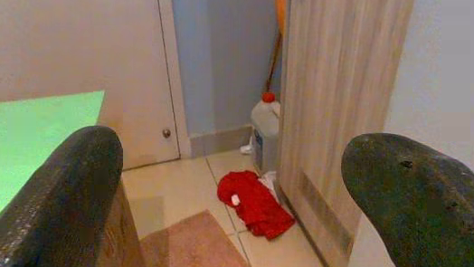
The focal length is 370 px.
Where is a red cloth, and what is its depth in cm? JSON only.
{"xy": [265, 217], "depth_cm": 99.3}
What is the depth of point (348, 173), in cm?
10.3
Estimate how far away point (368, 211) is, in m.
0.095
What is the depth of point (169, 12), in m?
1.017
